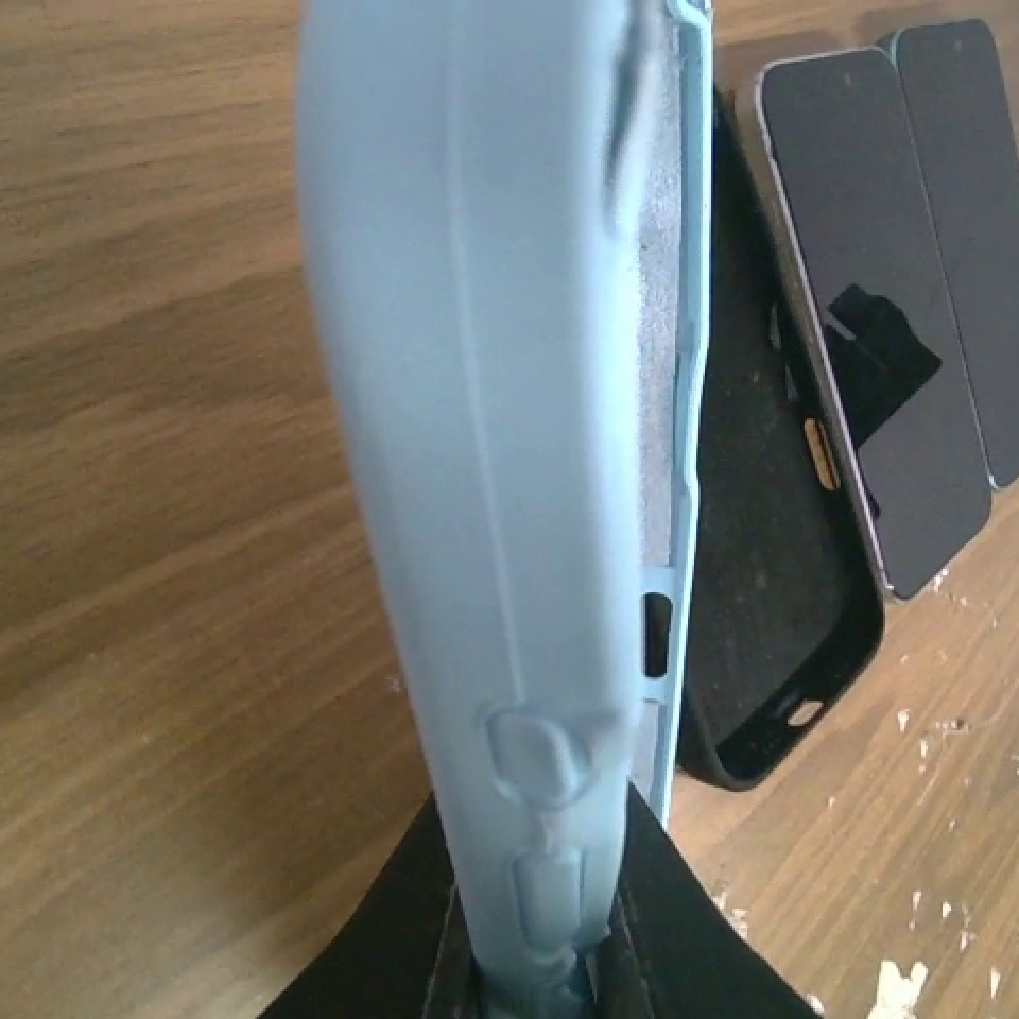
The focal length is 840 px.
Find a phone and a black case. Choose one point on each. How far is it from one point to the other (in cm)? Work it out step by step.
Phone: pixel (824, 128), depth ~ 21.3 cm
Black case: pixel (786, 603), depth ~ 20.3 cm
Offset in the image plane ~ 12.2 cm
Depth offset = 21.3 - 20.3 = 1.0 cm
Distance = sqrt(offset in the image plane**2 + depth offset**2) = sqrt(12.2**2 + 1.0**2) = 12.2 cm
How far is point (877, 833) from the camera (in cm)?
22.9
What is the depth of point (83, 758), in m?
0.113
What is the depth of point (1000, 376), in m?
0.271
